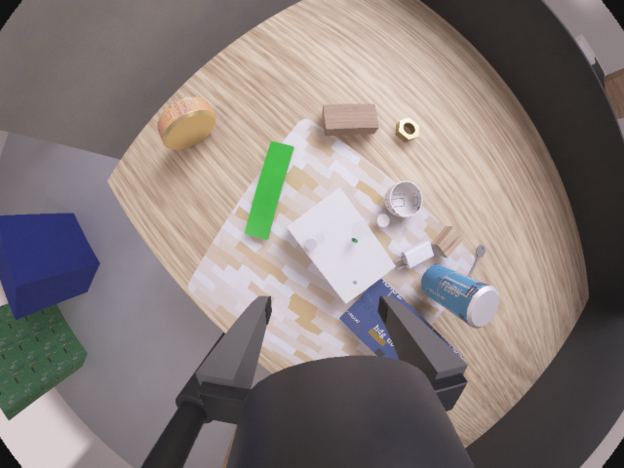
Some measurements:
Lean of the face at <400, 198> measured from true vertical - 90 degrees
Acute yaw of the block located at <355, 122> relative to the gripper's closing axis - 6 degrees
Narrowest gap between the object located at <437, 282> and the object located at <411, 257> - 2cm
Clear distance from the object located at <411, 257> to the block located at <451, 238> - 1cm
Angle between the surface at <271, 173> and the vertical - 90 degrees
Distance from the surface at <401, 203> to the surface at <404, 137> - 10cm
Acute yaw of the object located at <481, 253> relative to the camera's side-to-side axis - 62 degrees
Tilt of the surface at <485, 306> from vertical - 90 degrees
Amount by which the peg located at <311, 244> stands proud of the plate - 2cm
